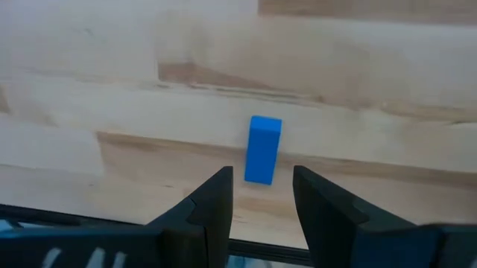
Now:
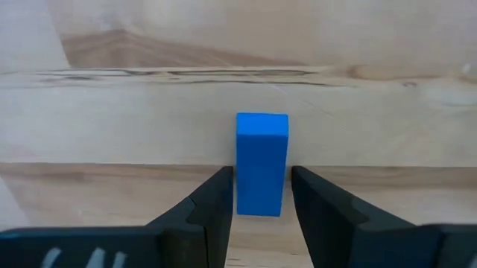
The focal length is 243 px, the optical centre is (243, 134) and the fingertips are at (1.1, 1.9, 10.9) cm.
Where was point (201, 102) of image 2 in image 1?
[231, 107]
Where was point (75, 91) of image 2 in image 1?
[158, 94]
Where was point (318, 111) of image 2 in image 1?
[300, 119]
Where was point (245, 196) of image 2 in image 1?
[250, 168]
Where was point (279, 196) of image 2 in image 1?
[271, 170]
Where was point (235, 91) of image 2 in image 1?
[252, 103]
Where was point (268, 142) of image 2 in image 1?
[268, 135]
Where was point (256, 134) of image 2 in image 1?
[262, 129]
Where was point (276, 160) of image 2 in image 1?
[272, 147]
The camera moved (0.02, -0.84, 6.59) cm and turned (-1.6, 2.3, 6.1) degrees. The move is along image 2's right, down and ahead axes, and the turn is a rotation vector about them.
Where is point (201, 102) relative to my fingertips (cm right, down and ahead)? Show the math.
In image 1: (231, 107)
Lens distortion: small
Corrected for the turn = (231, 107) rotated by (1.6, -2.3, -6.1) degrees = (218, 102)
Shift in x = 218 − 201 = 17 px
Pixels from centre = 218 − 243 = -25 px
Depth = (focal length × move right − pixels from centre × move ahead) / shift = (243 × 0.02 − (-25) × 6.59) / 17 = (4.86 − (-164.75)) / 17 = 169.61 / 17 = 10.0 cm
Right of the camera = (x − centre x) × depth / focal length = (201 − 243) × 10.0 / 243 = -1.7 cm
Down from the camera = (y − centre y) × depth / focal length = (102 − 134) × 10.0 / 243 = -1.3 cm
From the fingertips = (right, down, depth) − fingertips = (-1.7, -1.3, 10.0) − (1.1, 1.9, 10.9) = (-2.8, -3.2, -0.9) cm
Between the fingers? no
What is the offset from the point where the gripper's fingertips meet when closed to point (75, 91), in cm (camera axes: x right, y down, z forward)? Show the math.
In image 1: (158, 94)
Lens distortion: small
Corrected for the turn = (158, 94) rotated by (1.6, -2.3, -6.1) degrees = (142, 96)
Shift in x = 142 − 75 = 67 px
Pixels from centre = 142 − 243 = -101 px
Depth = (focal length × move right − pixels from centre × move ahead) / shift = (243 × 0.02 − (-101) × 6.59) / 67 = (4.86 − (-665.59)) / 67 = 670.45 / 67 = 10.0 cm
Right of the camera = (x − centre x) × depth / focal length = (75 − 243) × 10.0 / 243 = -6.9 cm
Down from the camera = (y − centre y) × depth / focal length = (91 − 134) × 10.0 / 243 = -1.8 cm
From the fingertips = (right, down, depth) − fingertips = (-6.9, -1.8, 10.0) − (1.1, 1.9, 10.9) = (-8.0, -3.7, -0.9) cm
Between the fingers? no
